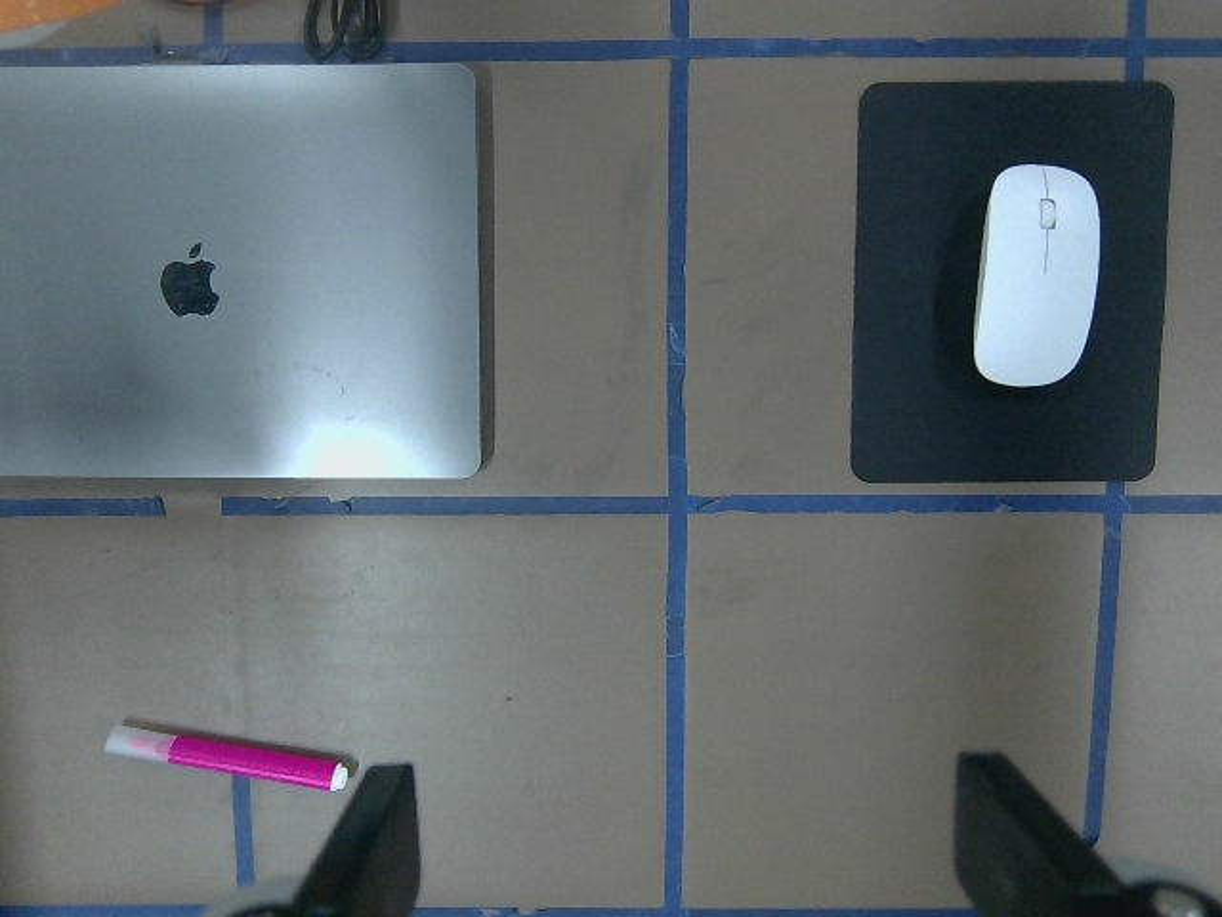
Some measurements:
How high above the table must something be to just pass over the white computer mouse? 1.0 in
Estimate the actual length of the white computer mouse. 4.4 in
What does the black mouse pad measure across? 6.3 in
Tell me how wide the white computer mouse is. 2.3 in
